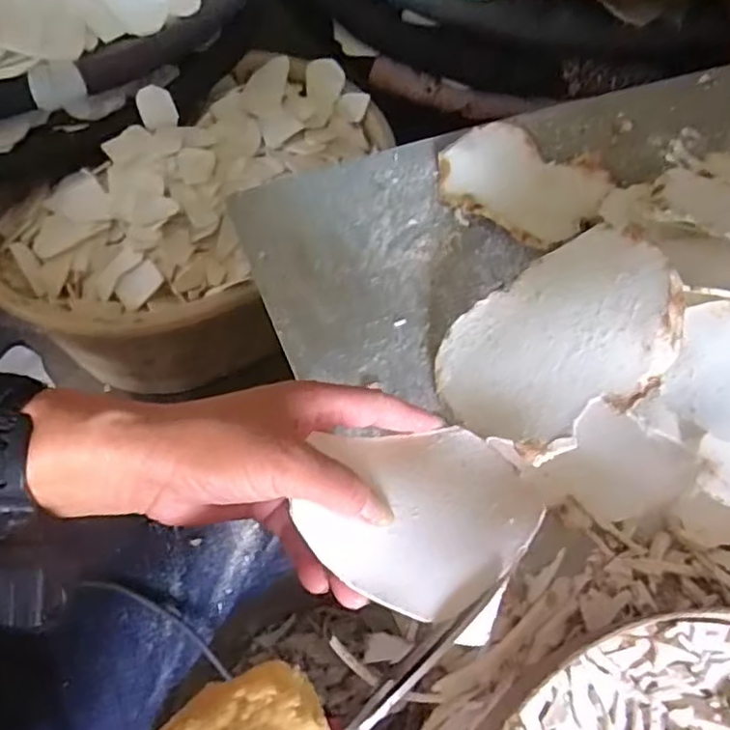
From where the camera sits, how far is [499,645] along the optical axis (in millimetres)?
333

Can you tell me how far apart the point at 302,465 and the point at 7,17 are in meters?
0.896

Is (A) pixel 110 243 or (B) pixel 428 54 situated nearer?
(A) pixel 110 243

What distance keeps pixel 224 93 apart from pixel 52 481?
873 millimetres

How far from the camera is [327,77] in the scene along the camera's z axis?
999mm

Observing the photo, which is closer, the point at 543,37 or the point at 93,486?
the point at 93,486

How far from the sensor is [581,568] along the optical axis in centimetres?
37.5

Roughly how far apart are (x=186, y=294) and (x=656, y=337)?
58.9cm

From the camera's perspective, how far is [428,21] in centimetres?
98.4

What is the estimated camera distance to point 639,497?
37.1 cm

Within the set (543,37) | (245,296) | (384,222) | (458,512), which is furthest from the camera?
(543,37)

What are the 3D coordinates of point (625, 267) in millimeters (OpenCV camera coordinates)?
(154, -57, 384)

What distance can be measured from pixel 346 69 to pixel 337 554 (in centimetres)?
90.2

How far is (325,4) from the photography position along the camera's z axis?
103.1 centimetres

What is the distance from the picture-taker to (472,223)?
0.497 metres

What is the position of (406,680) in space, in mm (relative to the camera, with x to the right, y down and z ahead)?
(17, 132, 273)

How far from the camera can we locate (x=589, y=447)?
1.274 ft

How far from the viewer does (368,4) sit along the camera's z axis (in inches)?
39.40

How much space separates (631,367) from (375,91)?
2.545 ft

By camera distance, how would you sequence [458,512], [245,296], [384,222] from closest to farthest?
[458,512] → [384,222] → [245,296]

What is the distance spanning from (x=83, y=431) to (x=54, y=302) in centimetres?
64.4

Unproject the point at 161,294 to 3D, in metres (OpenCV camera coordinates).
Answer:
(-0.256, -0.088, 0.820)

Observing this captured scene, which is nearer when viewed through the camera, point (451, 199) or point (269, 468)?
point (269, 468)
